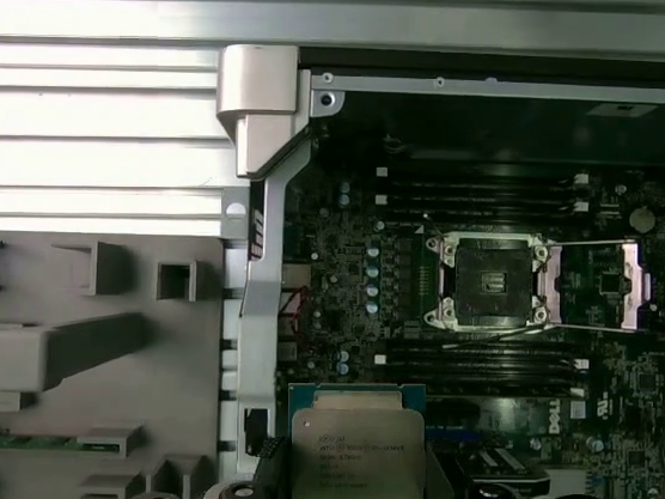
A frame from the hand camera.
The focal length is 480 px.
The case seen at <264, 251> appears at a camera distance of 219 millimetres.
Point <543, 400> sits 352 millimetres from the camera.
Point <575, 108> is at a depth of 237 millimetres.
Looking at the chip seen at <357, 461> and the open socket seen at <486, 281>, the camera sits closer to the chip.
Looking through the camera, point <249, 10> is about 384 millimetres away.
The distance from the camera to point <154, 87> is 378 millimetres.
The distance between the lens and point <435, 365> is 350 millimetres.
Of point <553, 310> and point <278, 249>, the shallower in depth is point <278, 249>.
